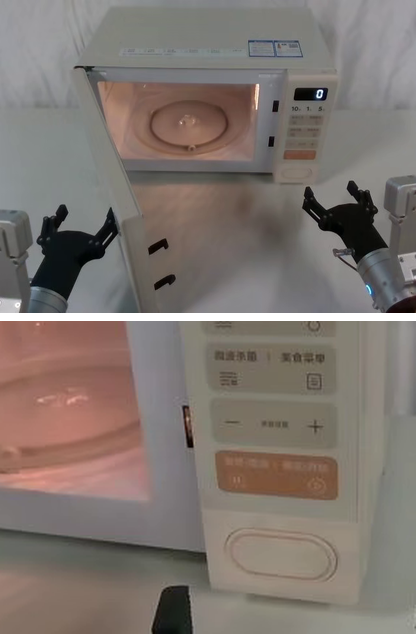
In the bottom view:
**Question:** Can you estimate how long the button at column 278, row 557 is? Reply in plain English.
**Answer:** That's around 57 millimeters.

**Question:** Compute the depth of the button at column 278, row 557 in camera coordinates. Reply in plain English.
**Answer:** The depth is 290 millimeters.

